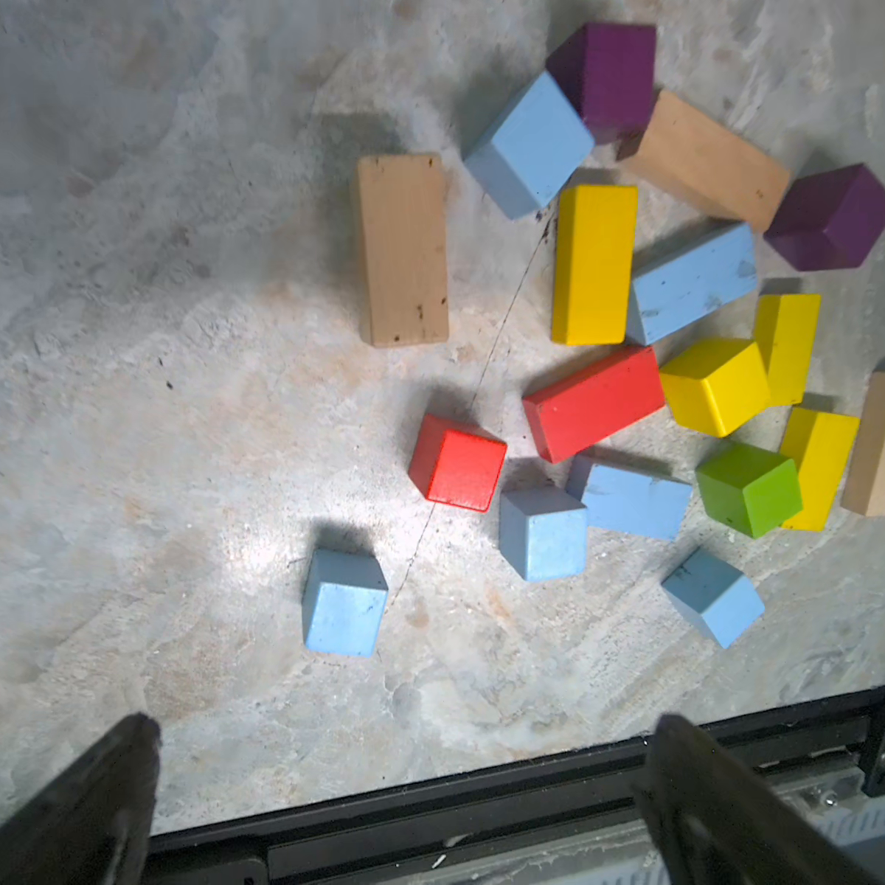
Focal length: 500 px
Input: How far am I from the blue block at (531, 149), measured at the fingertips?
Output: It measures 7.0 inches.
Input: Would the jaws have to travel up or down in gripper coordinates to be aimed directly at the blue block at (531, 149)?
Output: You'd move up.
